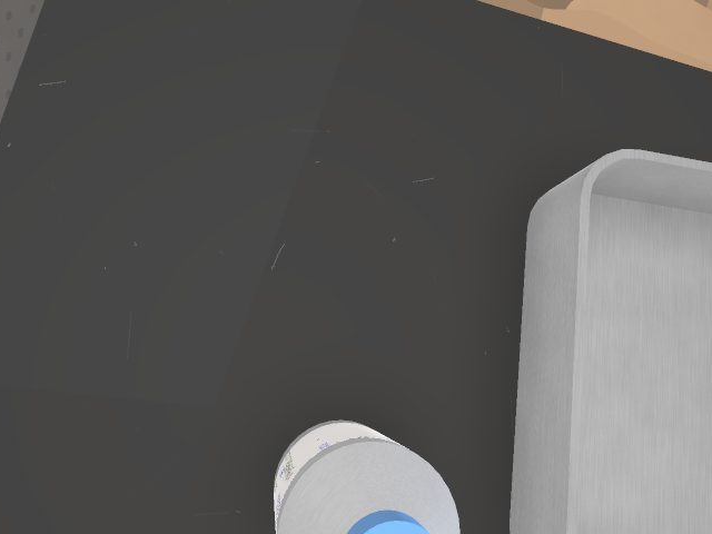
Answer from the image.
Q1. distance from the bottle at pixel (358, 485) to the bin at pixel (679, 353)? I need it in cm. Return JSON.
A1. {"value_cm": 22.9}

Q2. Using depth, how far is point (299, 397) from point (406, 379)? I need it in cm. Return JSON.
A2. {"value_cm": 5.6}

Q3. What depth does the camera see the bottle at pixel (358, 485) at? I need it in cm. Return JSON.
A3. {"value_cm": 19.0}

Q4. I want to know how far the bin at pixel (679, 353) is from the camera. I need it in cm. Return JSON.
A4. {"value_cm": 32.7}

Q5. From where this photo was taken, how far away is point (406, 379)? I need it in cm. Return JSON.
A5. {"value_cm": 30.5}

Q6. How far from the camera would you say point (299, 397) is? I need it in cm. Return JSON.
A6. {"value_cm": 29.6}

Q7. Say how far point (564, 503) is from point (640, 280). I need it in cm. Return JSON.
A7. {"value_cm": 14.4}

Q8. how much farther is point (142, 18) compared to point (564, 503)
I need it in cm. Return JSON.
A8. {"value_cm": 6.7}

